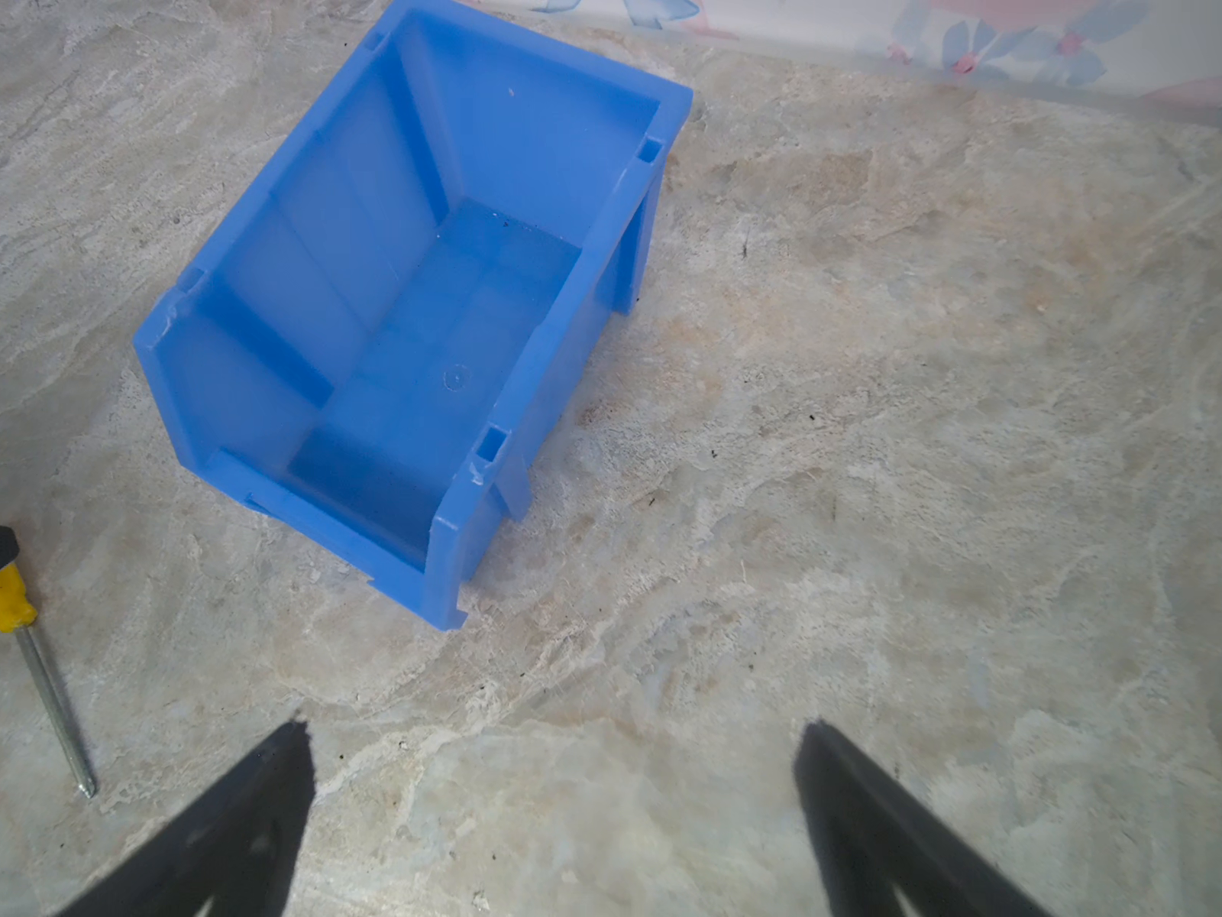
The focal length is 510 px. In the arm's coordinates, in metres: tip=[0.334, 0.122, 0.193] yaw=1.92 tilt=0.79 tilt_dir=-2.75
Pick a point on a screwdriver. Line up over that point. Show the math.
Screwdriver: at (1, 590)
Where the gripper would land: (571, 679)
Error right in the picture ≈ -0.308 m
Error up in the picture ≈ 0.044 m
Picture right, in the arm's axes = (cos(yaw), sin(yaw)) = (cos(1.92), sin(1.92)) = (-0.342, 0.940)
Picture up, in the arm's axes = (-sin(yaw), cos(yaw)) = (-0.940, -0.342)
Move = error right × picture right + error up × picture up = -0.308 × (-0.342, 0.940) + 0.044 × (-0.940, -0.342) = (0.064, -0.305) m
Goal = tip + move = (0.334, 0.122) + (0.064, -0.305) = (0.398, -0.183) m
Distance to move = √(0.064² + (-0.305)²) = 0.312 m
Lined up to begin with (within 0.02 m)? 0.312 ≥ 0.02, so no
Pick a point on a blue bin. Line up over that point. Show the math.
Blue bin: at (368, 338)
Where the gripper would land: (571, 679)
Error right in the picture ≈ -0.123 m
Error up in the picture ≈ 0.184 m
Picture right, in the arm's axes = (cos(yaw), sin(yaw)) = (cos(1.92), sin(1.92)) = (-0.342, 0.940)
Picture up, in the arm's axes = (-sin(yaw), cos(yaw)) = (-0.940, -0.342)
Move = error right × picture right + error up × picture up = -0.123 × (-0.342, 0.940) + 0.184 × (-0.940, -0.342) = (-0.131, -0.179) m
Goal = tip + move = (0.334, 0.122) + (-0.131, -0.179) = (0.203, -0.057) m
Distance to move = √((-0.131)² + (-0.179)²) = 0.222 m
Lined up to begin with (within 0.02 m)? 0.222 ≥ 0.02, so no
